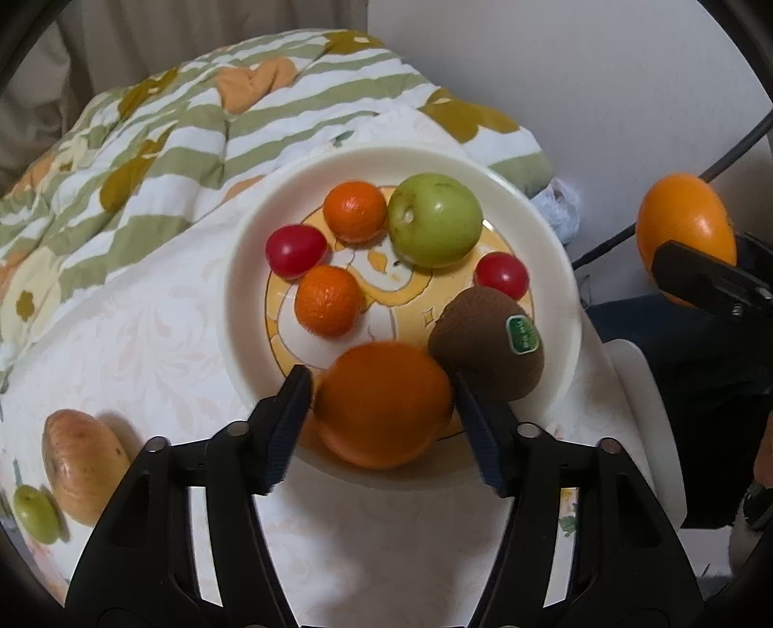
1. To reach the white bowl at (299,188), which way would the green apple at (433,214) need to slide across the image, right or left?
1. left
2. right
1
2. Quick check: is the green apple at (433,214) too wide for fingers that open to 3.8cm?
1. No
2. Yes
2
